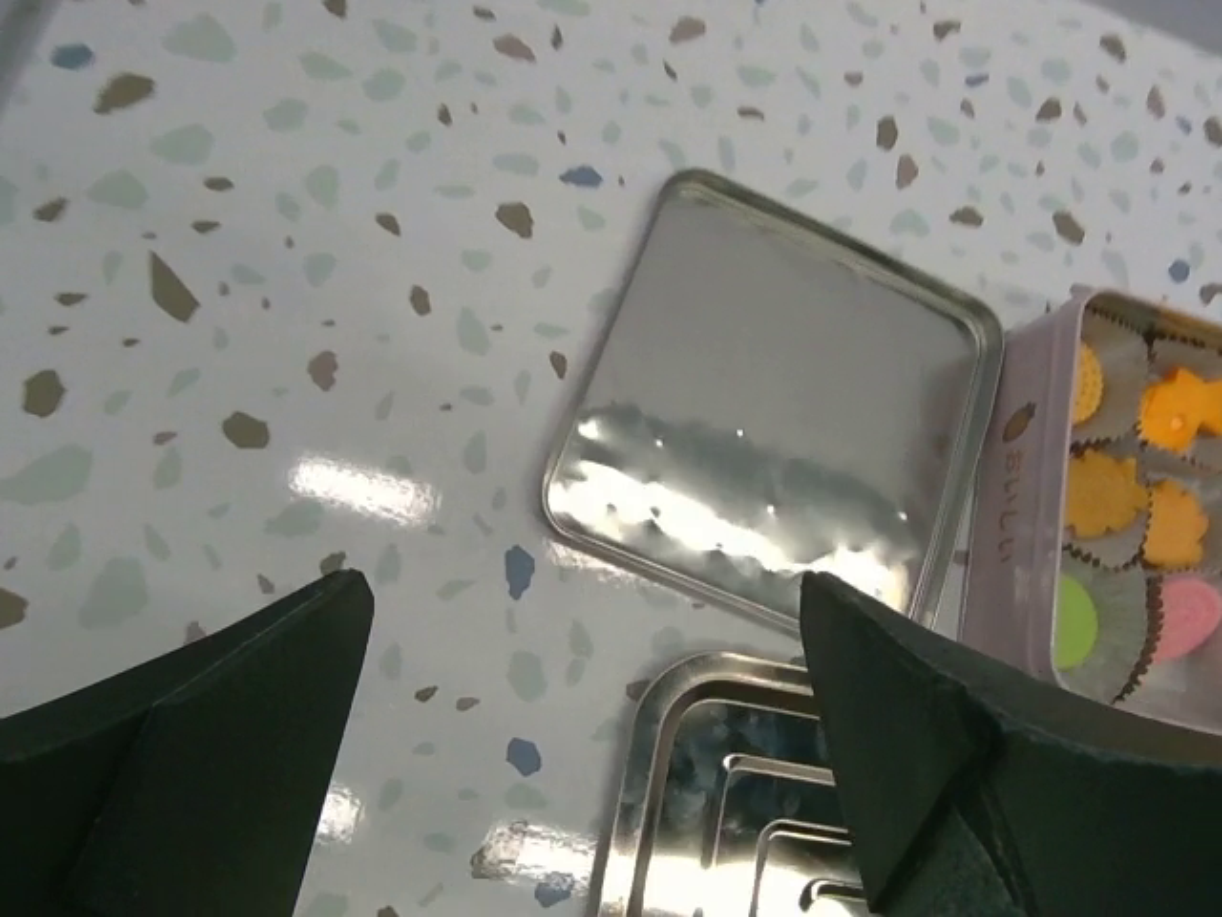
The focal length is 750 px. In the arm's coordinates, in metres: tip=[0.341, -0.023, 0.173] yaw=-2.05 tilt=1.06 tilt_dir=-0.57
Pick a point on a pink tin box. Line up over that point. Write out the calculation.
Pink tin box: pixel (1093, 591)
Going straight down, the gripper lands at: (530, 604)
Error right in the picture ~ 0.254 m
Error up in the picture ~ 0.006 m
Picture right, in the arm's axes = (cos(yaw), sin(yaw)) = (cos(-2.05), sin(-2.05)) = (-0.461, -0.887)
Picture up, in the arm's axes = (-sin(yaw), cos(yaw)) = (0.887, -0.461)
Move = error right * picture right + error up * picture up = 0.254 * (-0.461, -0.887) + 0.006 * (0.887, -0.461) = (-0.112, -0.228) m
Target = tip + move = (0.341, -0.023) + (-0.112, -0.228) = (0.229, -0.251) m
Length of the move = sqrt((-0.112)**2 + (-0.228)**2) = 0.254 m
Already lined up (within 0.02 m)? 0.254 >= 0.02, so no
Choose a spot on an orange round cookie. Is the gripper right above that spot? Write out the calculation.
Orange round cookie: pixel (1089, 400)
Going straight down, the gripper lands at: (530, 604)
Error right in the picture ~ 0.263 m
Error up in the picture ~ 0.097 m
Picture right, in the arm's axes = (cos(yaw), sin(yaw)) = (cos(-2.05), sin(-2.05)) = (-0.461, -0.887)
Picture up, in the arm's axes = (-sin(yaw), cos(yaw)) = (0.887, -0.461)
Move = error right * picture right + error up * picture up = 0.263 * (-0.461, -0.887) + 0.097 * (0.887, -0.461) = (-0.035, -0.278) m
Target = tip + move = (0.341, -0.023) + (-0.035, -0.278) = (0.306, -0.301) m
Length of the move = sqrt((-0.035)**2 + (-0.278)**2) = 0.280 m
Lined up (within 0.02 m)? 0.280 >= 0.02, so no
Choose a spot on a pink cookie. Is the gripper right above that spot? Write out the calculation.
Pink cookie: pixel (1190, 600)
Going straight down, the gripper lands at: (530, 604)
Error right in the picture ~ 0.294 m
Error up in the picture ~ 0.002 m
Picture right, in the arm's axes = (cos(yaw), sin(yaw)) = (cos(-2.05), sin(-2.05)) = (-0.461, -0.887)
Picture up, in the arm's axes = (-sin(yaw), cos(yaw)) = (0.887, -0.461)
Move = error right * picture right + error up * picture up = 0.294 * (-0.461, -0.887) + 0.002 * (0.887, -0.461) = (-0.134, -0.262) m
Target = tip + move = (0.341, -0.023) + (-0.134, -0.262) = (0.207, -0.285) m
Length of the move = sqrt((-0.134)**2 + (-0.262)**2) = 0.294 m
Lined up (within 0.02 m)? 0.294 >= 0.02, so no
